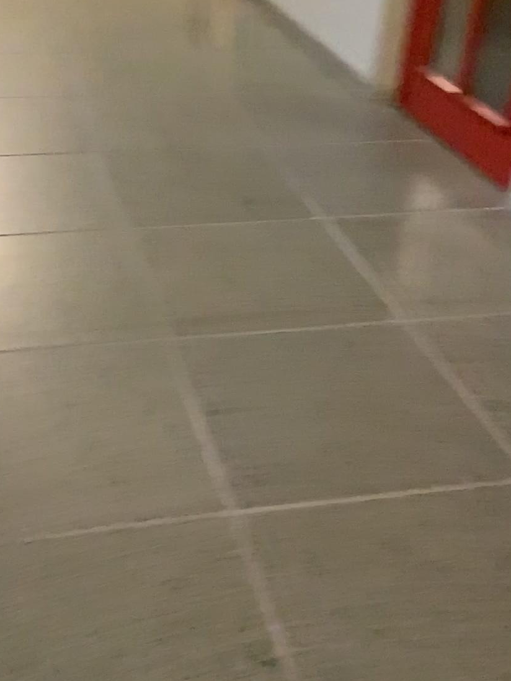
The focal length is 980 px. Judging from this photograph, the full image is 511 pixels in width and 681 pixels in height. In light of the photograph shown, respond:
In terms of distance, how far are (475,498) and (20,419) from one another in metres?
1.03

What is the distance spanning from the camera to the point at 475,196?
364 cm

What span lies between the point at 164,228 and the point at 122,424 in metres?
1.04

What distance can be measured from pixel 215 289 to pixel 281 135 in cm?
133

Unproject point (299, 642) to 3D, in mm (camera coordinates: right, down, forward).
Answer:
(76, 532, 1819)

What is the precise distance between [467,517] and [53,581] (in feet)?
2.84

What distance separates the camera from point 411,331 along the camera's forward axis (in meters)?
2.77

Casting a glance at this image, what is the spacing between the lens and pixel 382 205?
3.48 m

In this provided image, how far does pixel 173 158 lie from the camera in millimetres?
3703

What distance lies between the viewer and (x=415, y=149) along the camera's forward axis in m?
4.00

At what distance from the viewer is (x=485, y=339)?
276 cm

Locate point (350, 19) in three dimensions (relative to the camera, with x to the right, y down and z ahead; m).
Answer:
(0.46, -1.53, 4.59)

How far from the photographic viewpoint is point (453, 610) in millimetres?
1920

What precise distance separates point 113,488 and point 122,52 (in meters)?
3.25

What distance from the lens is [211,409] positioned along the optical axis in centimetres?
239

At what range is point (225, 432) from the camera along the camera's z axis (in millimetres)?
2317

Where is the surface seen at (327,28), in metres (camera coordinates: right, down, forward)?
(0.37, -1.57, 4.86)
